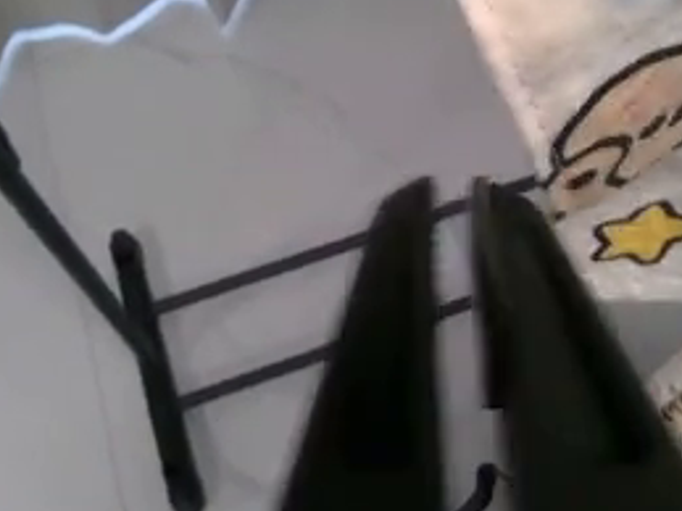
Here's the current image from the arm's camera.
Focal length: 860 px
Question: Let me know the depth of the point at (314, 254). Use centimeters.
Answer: approximately 117.9 centimeters

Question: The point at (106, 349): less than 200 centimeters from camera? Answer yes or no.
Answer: yes

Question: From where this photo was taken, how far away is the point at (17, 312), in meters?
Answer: approximately 1.173 meters

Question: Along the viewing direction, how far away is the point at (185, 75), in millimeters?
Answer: approximately 1354 millimeters

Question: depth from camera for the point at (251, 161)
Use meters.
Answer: approximately 1.266 meters

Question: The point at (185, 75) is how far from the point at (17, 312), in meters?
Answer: approximately 0.446 meters

